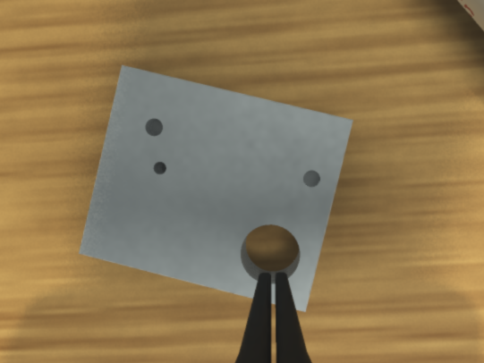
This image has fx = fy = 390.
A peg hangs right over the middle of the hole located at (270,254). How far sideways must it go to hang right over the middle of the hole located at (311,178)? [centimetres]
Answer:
around 3.0 cm
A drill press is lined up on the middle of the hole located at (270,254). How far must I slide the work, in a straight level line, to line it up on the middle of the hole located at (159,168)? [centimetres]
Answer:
around 4.8 cm
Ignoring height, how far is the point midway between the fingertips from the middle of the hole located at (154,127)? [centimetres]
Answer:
around 6.4 cm
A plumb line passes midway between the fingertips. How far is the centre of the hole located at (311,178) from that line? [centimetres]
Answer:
around 3.3 cm
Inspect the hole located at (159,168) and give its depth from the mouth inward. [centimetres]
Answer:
around 0.8 cm
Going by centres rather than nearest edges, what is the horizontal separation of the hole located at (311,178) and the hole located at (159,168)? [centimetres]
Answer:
around 5.3 cm
